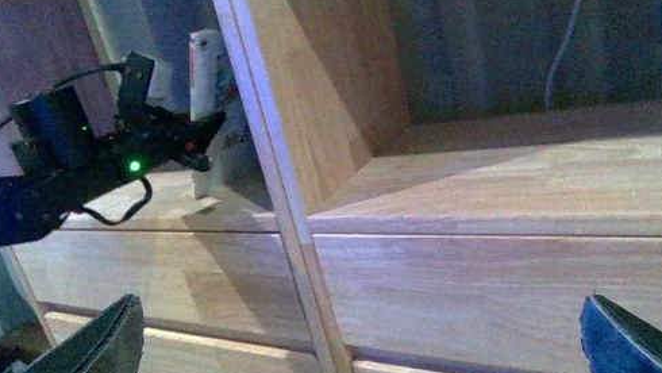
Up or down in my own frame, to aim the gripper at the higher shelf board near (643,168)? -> It's down in the gripper's frame.
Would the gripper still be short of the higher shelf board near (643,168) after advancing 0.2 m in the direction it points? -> yep
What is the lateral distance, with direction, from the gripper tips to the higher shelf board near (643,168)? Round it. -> 0.26 m right, more or less.
